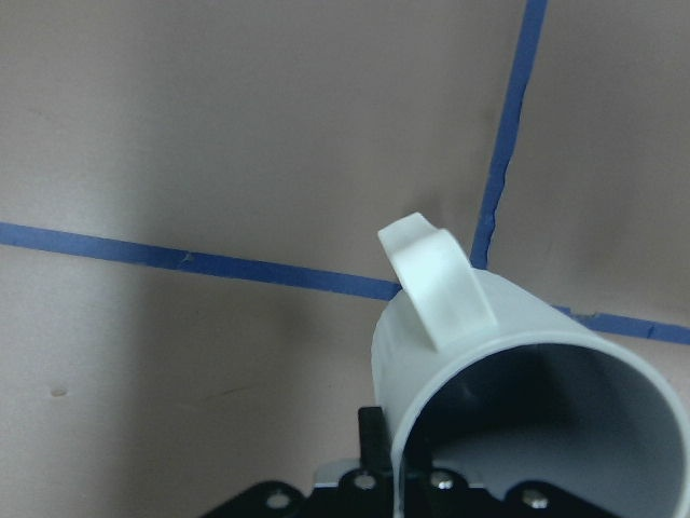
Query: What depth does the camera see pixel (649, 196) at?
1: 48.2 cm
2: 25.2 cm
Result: 2: 25.2 cm
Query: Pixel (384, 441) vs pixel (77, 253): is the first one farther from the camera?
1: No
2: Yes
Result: 1: No
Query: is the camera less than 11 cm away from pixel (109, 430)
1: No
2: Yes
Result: 1: No
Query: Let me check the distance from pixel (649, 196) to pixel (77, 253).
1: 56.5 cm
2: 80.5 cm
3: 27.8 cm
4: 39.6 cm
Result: 3: 27.8 cm
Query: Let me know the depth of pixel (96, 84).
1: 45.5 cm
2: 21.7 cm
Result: 2: 21.7 cm
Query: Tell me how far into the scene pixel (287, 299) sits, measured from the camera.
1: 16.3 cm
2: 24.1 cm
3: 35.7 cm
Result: 2: 24.1 cm
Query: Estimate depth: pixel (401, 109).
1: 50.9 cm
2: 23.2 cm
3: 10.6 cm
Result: 2: 23.2 cm
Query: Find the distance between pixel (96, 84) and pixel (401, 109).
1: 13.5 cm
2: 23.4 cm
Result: 1: 13.5 cm
